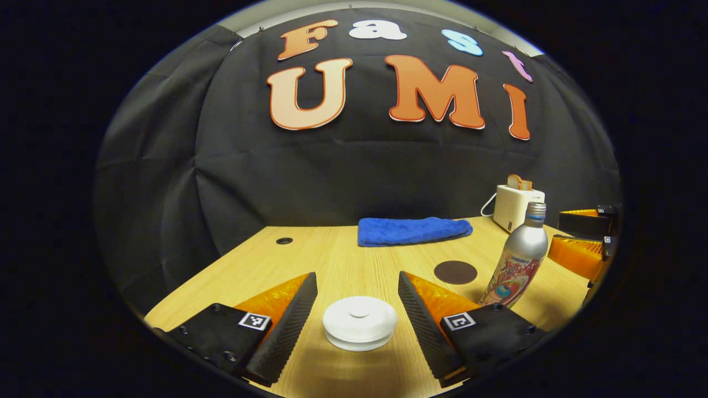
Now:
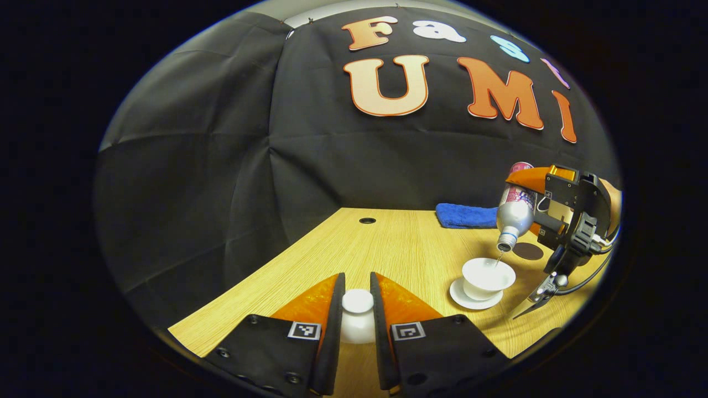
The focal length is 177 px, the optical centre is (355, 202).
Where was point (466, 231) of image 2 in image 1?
[384, 250]
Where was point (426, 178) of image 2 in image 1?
[343, 192]
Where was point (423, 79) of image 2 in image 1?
[342, 85]
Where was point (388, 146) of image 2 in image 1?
[302, 161]
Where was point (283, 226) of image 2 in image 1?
[215, 246]
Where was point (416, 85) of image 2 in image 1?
[333, 93]
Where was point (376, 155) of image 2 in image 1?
[291, 171]
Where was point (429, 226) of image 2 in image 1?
[345, 245]
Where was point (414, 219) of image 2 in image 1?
[332, 237]
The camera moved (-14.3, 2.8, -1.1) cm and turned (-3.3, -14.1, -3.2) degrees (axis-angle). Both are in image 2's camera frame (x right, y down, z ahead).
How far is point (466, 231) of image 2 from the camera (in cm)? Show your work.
Match in image 1: (384, 250)
Lens distortion: too large to triangulate
Depth ≈ 44.1 cm
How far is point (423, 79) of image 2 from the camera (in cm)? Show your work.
Match in image 1: (342, 85)
Lens distortion: too large to triangulate
Depth ≈ 44.1 cm
